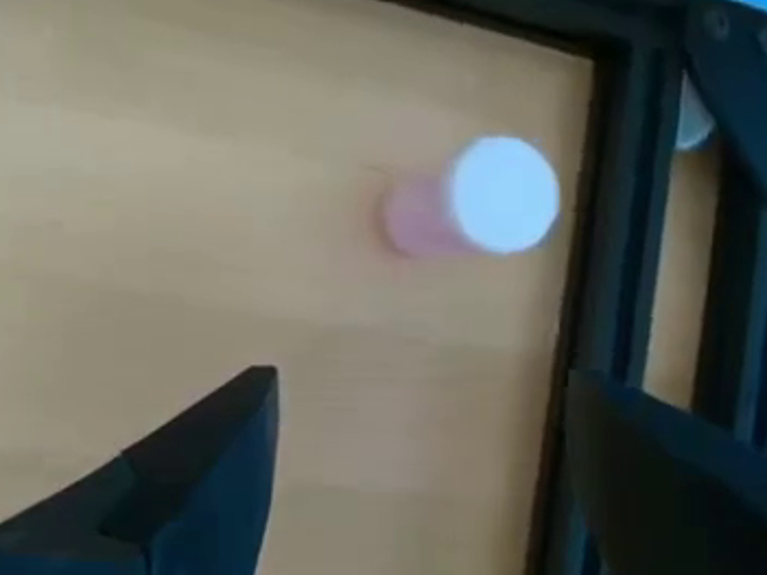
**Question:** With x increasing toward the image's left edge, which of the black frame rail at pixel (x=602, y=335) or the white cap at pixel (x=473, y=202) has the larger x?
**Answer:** The white cap.

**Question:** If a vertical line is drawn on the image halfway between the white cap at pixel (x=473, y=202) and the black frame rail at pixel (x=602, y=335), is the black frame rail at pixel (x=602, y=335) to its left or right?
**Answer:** Right.

